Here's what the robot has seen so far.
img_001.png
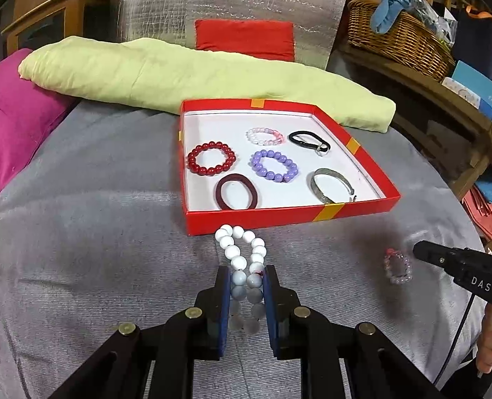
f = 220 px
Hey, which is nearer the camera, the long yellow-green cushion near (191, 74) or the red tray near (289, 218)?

the red tray

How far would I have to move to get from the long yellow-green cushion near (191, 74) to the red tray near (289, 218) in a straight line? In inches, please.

12.5 in

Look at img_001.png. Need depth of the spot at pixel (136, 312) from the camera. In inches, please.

5.0 in

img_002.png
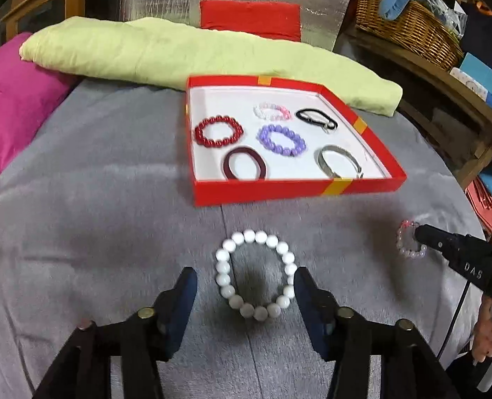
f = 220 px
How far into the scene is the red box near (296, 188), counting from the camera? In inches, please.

7.6 in

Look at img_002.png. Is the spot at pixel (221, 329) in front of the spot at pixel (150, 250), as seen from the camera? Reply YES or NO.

YES

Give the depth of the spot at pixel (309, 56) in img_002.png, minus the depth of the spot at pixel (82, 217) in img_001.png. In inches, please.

9.5 in

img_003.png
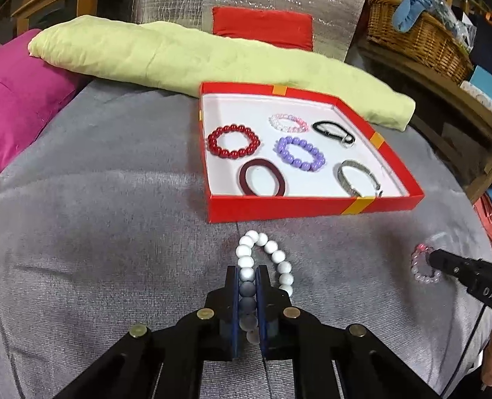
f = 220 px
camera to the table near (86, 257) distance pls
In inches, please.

4.9 in

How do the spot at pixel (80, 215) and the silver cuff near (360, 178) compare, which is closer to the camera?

the spot at pixel (80, 215)

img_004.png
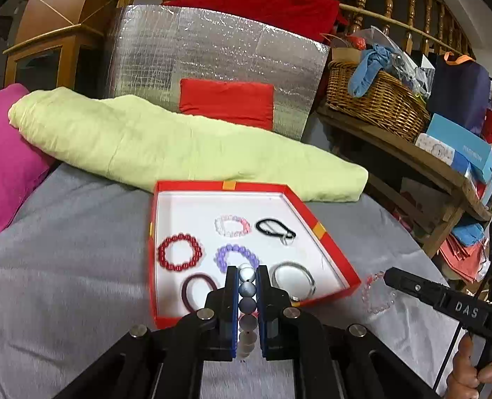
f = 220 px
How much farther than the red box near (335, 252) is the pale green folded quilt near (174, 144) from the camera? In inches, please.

3.5 in

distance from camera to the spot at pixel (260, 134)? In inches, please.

22.1 in

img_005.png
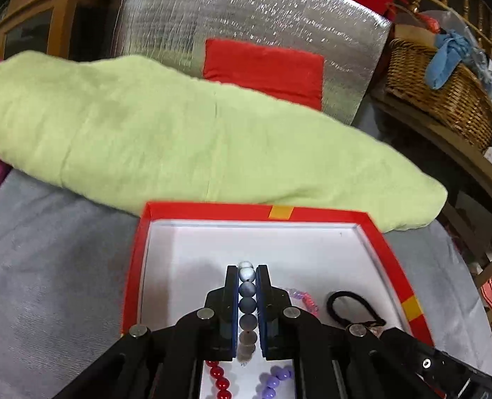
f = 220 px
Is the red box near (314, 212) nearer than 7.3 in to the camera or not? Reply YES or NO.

NO

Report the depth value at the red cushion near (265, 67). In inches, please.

23.5 in

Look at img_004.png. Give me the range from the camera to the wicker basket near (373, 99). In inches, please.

24.5 in

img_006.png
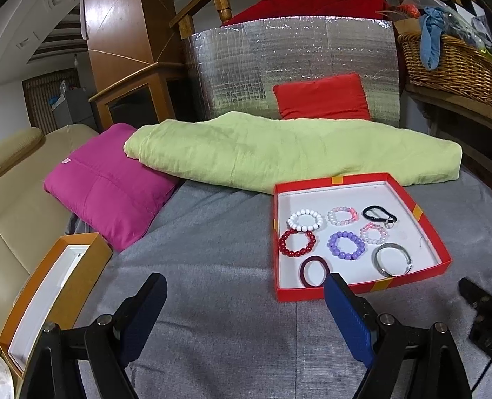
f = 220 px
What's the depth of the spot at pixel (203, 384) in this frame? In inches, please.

6.6 in

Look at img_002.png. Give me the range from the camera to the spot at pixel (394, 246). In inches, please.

7.3 in

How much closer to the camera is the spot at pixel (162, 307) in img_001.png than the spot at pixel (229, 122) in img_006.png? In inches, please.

21.8 in

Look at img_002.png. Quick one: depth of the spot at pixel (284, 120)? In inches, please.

11.7 in

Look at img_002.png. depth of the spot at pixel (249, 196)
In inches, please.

7.4 in

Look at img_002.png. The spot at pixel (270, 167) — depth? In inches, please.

8.8 in

